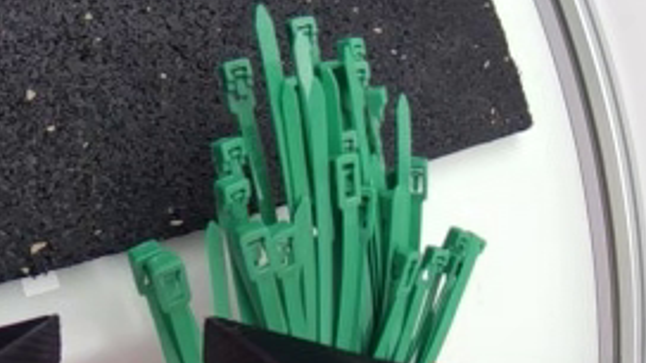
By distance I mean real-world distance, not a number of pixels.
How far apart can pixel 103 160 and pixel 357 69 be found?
0.107 meters

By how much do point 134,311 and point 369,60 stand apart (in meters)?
0.167

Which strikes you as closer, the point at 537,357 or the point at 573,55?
the point at 537,357

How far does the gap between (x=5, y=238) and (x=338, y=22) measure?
0.186m

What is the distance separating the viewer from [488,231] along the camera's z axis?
0.325 meters

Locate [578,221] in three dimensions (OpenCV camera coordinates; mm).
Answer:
(206, 29, 392)

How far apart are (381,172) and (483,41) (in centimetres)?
20.1

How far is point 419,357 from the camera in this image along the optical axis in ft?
0.601

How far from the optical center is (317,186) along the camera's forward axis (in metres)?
0.147

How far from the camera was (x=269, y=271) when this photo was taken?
0.137 meters

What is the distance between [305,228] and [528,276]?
255 mm

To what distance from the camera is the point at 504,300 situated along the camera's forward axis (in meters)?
0.331

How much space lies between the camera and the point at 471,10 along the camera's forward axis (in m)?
0.326

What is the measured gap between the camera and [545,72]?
0.388 meters

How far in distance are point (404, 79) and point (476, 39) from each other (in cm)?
7.5

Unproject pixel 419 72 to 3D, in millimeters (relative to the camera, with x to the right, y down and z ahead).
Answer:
(55, -58, 292)

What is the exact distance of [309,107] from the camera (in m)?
0.145

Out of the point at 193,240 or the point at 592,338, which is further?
the point at 592,338

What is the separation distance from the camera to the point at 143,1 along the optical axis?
0.213 m

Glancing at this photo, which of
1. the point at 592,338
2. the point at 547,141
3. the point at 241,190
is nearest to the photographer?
the point at 241,190

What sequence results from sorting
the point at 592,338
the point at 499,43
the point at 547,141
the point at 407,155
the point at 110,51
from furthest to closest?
the point at 592,338
the point at 547,141
the point at 499,43
the point at 110,51
the point at 407,155

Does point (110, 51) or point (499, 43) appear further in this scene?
point (499, 43)

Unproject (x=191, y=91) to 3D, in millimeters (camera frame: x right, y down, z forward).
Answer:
(-54, -38, 220)
